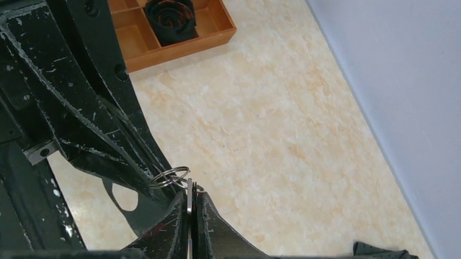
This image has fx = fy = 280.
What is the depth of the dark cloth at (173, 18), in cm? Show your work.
Actual size ≈ 8.4 cm
Edge pixels: (150, 24), (194, 13)
Size in pixels = √((194 - 150)² + (24 - 13)²) = 45 px
Distance = focal length × actual size / size in pixels = 280 × 8.4 / 45 = 52.3 cm
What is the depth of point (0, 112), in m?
0.412
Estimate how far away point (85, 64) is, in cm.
14.7
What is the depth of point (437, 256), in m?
0.709
